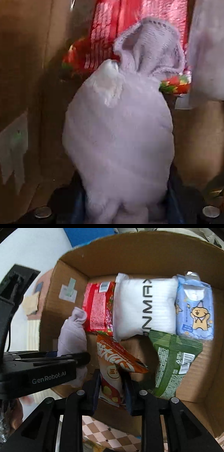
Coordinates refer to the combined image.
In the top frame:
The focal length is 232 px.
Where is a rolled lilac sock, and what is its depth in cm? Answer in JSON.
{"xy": [123, 137], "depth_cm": 8.3}
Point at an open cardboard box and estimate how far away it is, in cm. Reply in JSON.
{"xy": [1, 62], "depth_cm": 9.3}
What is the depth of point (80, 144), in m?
0.086
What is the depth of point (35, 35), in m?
0.127
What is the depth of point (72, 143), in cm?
8.8
